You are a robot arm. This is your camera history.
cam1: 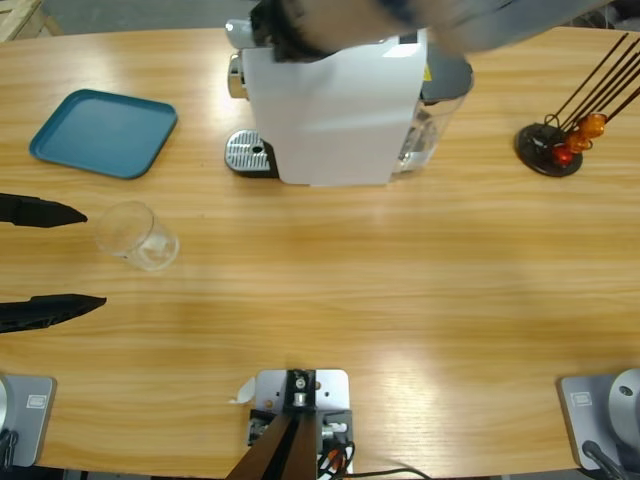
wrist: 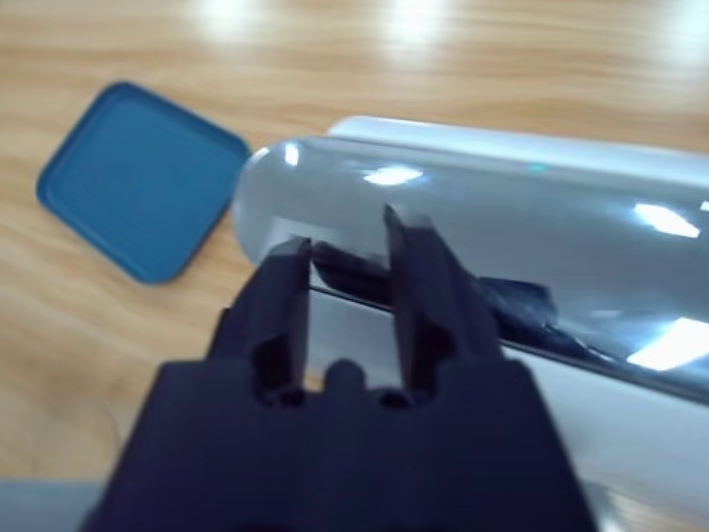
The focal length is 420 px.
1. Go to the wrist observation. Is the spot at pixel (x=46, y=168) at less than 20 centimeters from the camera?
No
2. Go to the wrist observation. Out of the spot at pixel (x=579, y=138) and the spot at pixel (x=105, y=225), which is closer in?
It's the spot at pixel (x=579, y=138).
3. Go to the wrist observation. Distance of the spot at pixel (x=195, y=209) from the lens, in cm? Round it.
It's roughly 40 centimeters from the lens.
